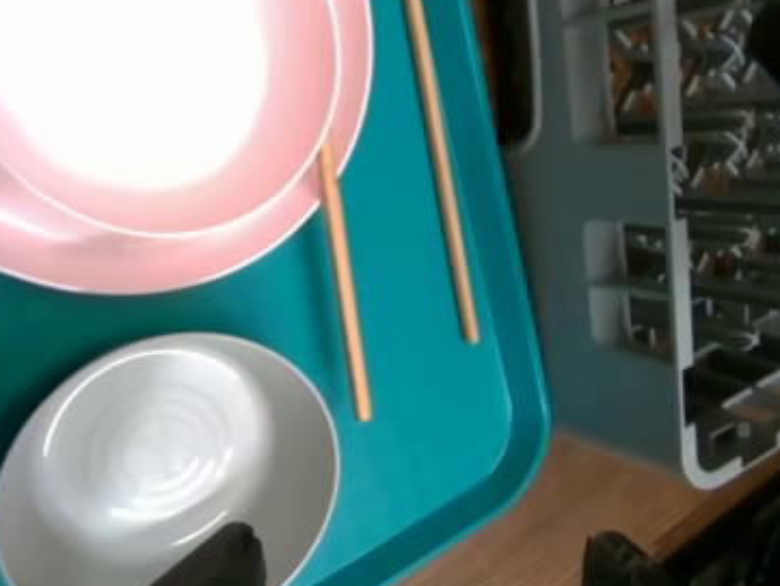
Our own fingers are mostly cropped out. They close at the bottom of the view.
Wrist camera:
Does the pink bowl near (148, 107) appear on the left or right relative to the tool tip?
Answer: left
Please estimate how far the pink bowl near (148, 107) lies ahead of the gripper tips along its pointing axis. Answer in centimeters.
Answer: around 19.4 cm
